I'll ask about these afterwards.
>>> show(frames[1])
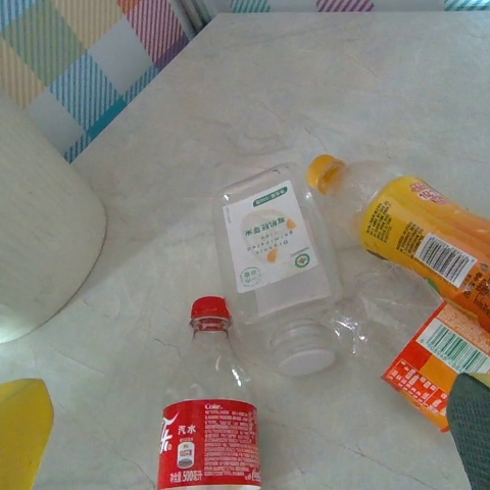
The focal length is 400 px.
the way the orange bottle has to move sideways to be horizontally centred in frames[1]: left.
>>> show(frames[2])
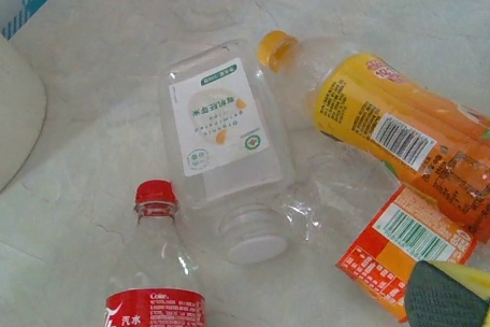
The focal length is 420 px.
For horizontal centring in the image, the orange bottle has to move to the left.
